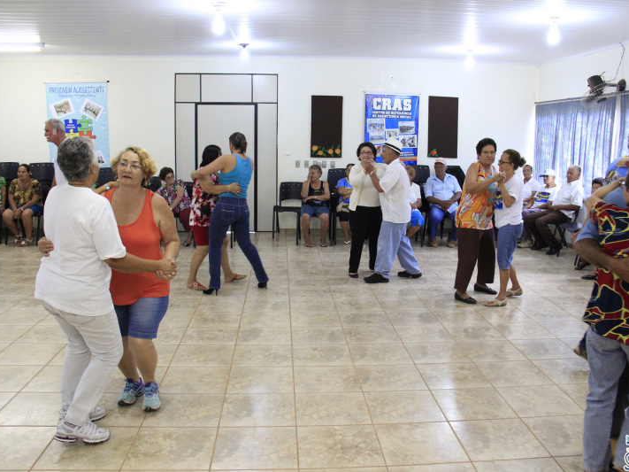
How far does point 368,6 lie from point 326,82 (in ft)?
11.7

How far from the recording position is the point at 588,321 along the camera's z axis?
224 centimetres

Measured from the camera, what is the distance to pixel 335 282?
19.7 ft

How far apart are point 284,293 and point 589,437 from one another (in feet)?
11.7

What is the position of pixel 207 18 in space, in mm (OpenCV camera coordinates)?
(-1244, -2532, 6395)

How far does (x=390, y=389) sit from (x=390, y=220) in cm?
273

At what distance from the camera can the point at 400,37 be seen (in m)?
7.39

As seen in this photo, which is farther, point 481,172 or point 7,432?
point 481,172

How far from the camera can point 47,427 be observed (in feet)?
9.31

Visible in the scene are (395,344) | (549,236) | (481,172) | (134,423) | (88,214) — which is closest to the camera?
(88,214)

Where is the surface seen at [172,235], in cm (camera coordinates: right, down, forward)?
(-75, 0, 290)

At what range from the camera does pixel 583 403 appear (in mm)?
3110

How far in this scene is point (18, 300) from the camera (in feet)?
16.9

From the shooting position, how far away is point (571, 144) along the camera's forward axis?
8357mm

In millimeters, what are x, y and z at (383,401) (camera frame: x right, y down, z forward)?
(398, 952, 3137)

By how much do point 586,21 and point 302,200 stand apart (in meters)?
4.54

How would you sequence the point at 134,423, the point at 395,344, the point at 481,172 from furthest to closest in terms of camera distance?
1. the point at 481,172
2. the point at 395,344
3. the point at 134,423

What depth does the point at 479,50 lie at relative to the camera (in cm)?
822

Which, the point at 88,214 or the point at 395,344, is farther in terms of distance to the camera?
the point at 395,344

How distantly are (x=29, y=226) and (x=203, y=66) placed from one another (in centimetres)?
368

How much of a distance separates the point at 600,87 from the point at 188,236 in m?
6.27

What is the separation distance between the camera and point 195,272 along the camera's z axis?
5.55 meters

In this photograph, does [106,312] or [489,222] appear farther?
[489,222]
